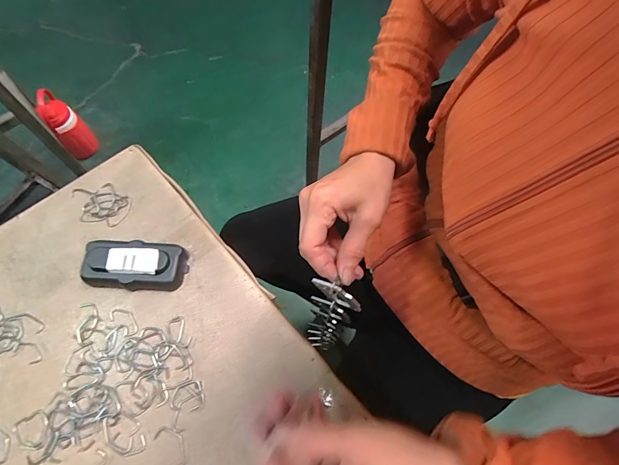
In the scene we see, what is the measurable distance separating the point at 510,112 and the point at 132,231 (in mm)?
387

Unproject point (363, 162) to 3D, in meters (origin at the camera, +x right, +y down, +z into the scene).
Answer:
(0.046, -0.059, 0.297)

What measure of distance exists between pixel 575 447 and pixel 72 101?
6.192 ft

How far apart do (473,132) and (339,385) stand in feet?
0.855

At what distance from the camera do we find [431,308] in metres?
0.344

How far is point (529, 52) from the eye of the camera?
194mm

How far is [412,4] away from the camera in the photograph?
13.21 inches

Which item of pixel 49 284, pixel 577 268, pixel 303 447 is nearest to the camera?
pixel 577 268

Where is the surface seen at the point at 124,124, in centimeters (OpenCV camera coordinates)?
(-73.2, -42.6, 138.3)

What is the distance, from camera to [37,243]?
395mm

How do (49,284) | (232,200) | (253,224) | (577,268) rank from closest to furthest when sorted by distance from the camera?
(577,268), (49,284), (253,224), (232,200)

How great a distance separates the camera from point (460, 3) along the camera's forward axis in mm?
295

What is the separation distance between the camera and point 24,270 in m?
0.384

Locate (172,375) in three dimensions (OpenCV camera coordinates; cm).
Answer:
(-13.6, 14.2, 34.7)

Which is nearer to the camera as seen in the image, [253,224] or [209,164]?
[253,224]

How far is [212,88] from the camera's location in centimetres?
159.8

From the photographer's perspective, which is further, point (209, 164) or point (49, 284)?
point (209, 164)

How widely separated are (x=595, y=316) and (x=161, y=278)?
1.175ft

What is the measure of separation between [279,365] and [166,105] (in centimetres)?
142.8

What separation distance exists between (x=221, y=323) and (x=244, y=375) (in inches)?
2.27

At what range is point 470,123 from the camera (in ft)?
0.750

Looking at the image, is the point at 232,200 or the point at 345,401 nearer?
the point at 345,401

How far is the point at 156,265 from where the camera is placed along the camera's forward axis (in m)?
0.364
